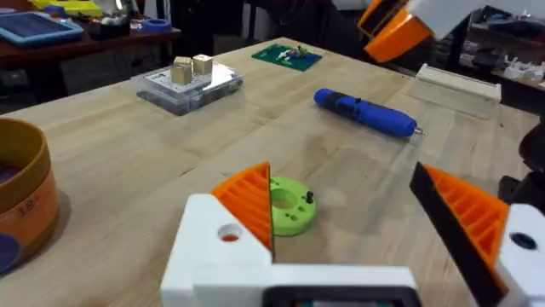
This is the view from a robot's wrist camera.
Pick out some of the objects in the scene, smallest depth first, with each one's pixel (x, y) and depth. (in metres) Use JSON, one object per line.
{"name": "orange cylindrical container", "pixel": [29, 207], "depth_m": 0.274}
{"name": "green plastic ring", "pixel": [294, 207], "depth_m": 0.395}
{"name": "small wooden cube", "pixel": [181, 72], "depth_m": 0.568}
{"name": "blue electric screwdriver", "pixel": [393, 123], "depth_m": 0.576}
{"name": "translucent plastic box", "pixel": [157, 87], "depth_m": 0.577}
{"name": "small wooden cube", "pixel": [203, 64], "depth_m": 0.616}
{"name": "blue tablet", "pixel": [25, 29], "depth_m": 1.089}
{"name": "blue tape roll", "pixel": [152, 25], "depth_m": 1.353}

